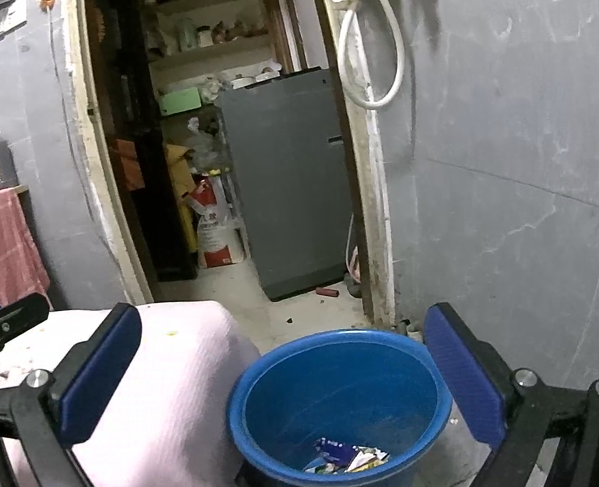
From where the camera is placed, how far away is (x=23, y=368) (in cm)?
32.0

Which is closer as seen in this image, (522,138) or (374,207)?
(522,138)

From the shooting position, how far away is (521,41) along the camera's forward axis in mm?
359

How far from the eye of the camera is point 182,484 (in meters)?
0.20

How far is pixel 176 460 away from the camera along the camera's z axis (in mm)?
216

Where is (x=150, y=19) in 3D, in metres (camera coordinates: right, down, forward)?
(-0.922, -1.387, 1.566)

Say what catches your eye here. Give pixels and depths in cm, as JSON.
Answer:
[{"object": "hose", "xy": [399, 50], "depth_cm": 64.9}, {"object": "grey washing machine", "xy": [290, 183], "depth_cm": 119.8}, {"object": "doorway", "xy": [220, 113], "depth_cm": 106.3}, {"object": "pink cloth", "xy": [172, 409], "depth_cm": 26.2}, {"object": "blue plastic bucket", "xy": [339, 415], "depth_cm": 51.2}]

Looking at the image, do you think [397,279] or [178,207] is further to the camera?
[178,207]

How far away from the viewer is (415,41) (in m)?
0.64

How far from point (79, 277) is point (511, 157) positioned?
41.97 inches

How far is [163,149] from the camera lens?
1504 millimetres

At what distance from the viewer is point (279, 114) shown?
1.11 meters

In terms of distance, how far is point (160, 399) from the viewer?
0.894 ft

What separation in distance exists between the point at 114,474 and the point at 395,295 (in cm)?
94.1

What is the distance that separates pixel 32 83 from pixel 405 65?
98.1cm

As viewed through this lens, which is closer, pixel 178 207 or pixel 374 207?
pixel 374 207

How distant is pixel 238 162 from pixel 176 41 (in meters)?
1.25

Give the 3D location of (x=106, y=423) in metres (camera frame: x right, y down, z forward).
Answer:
(-0.175, 0.174, 0.238)
